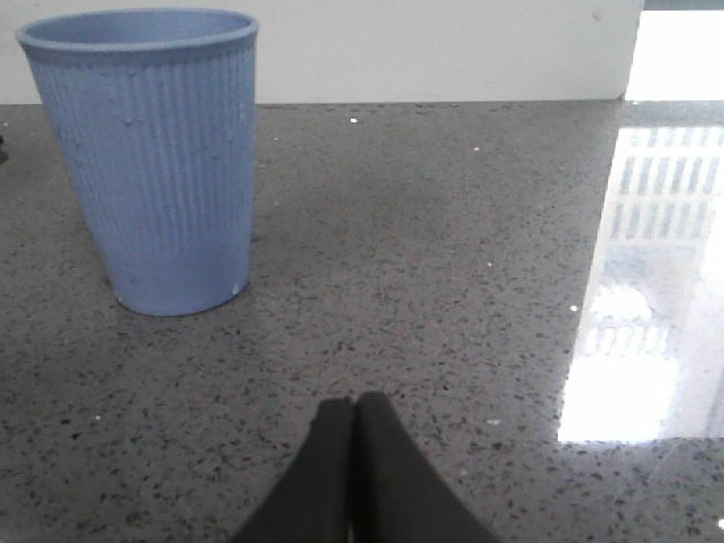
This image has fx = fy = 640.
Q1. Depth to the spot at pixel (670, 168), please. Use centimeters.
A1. Roughly 40.8 cm from the viewpoint.

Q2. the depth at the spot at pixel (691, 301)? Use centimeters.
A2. Close to 27.3 cm.

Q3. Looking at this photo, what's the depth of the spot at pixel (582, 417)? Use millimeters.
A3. It's 211 mm away.

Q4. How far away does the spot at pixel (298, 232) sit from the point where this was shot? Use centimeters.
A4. Roughly 33.0 cm from the viewpoint.

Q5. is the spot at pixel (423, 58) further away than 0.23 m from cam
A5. Yes.

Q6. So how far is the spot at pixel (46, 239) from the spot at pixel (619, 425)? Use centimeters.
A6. ~27.5 cm

